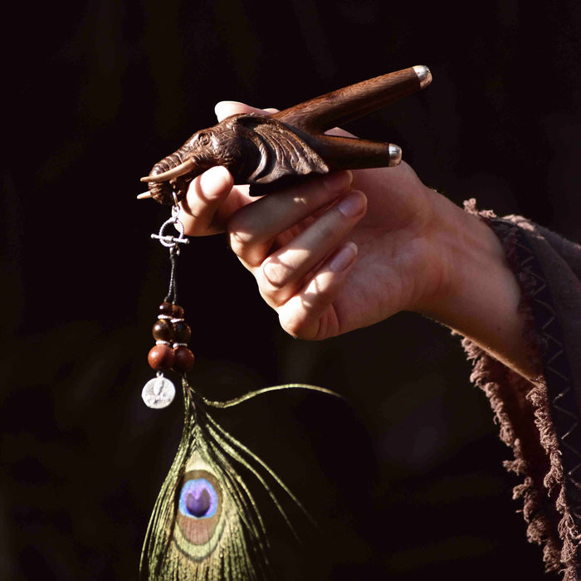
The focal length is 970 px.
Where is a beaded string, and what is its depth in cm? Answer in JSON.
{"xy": [169, 326], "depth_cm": 33.3}
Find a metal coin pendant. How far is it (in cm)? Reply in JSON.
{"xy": [158, 393], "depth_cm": 32.7}
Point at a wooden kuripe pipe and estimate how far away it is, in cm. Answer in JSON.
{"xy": [288, 140], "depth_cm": 34.1}
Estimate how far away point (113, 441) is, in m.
0.48
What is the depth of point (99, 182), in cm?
47.7
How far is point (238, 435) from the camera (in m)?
0.48
